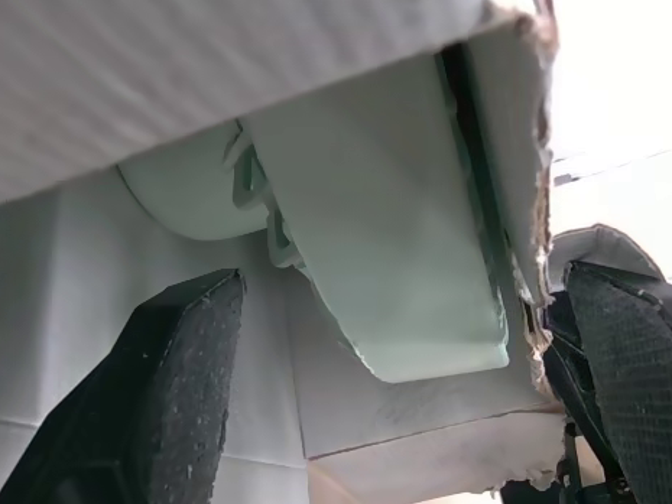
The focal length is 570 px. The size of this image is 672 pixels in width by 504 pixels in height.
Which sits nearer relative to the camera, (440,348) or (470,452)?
(440,348)

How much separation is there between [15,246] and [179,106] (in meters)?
0.065

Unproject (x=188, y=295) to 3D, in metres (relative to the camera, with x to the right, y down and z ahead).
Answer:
(-0.021, 0.006, 0.085)

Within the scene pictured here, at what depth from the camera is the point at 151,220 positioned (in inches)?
5.10

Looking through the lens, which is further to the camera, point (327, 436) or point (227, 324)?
point (327, 436)

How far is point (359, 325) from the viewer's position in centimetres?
8.4

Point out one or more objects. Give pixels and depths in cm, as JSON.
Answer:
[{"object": "pale green fan", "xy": [392, 252], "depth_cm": 7.6}]

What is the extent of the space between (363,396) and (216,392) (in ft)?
0.308

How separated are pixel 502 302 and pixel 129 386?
0.050m

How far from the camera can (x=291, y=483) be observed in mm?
162

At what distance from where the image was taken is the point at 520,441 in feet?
0.554

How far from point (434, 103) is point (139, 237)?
0.081 m

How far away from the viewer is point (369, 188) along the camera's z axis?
70mm

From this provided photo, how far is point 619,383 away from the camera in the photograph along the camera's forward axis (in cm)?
7.9

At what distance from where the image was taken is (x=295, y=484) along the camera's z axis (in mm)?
164

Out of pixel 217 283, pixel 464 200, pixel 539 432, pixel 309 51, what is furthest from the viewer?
pixel 539 432

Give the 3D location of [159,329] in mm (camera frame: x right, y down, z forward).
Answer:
(-22, 10, 75)

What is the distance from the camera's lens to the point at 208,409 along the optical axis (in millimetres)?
84
